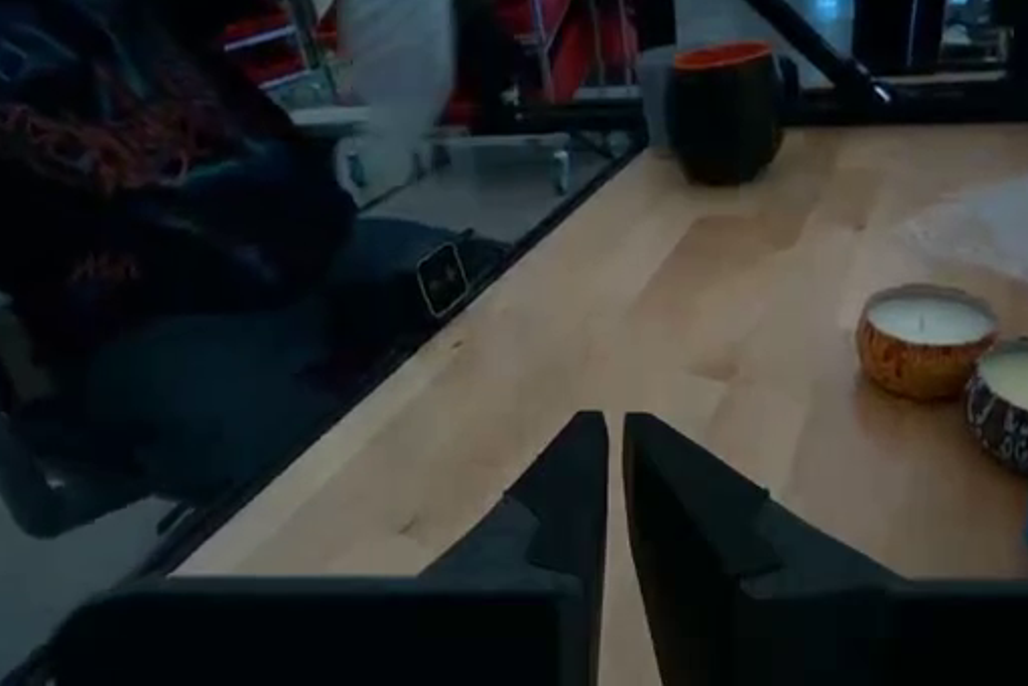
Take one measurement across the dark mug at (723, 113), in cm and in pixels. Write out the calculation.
Actual size ≈ 10.1 cm
Edge pixels: (668, 113), (779, 113)
Apparent size = 779 − 668 = 111 px
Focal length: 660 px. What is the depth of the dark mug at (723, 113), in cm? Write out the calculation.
Distance = focal length × actual size ÷ apparent size = 660 × 10.1 ÷ 111 = 60.1 cm
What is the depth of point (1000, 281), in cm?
39.4
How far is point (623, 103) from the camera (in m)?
0.822
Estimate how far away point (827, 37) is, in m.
0.701
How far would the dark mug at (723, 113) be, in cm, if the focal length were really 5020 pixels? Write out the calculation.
Distance = focal length × actual size ÷ apparent size = 5020 × 10.1 ÷ 111 = 456.8 cm
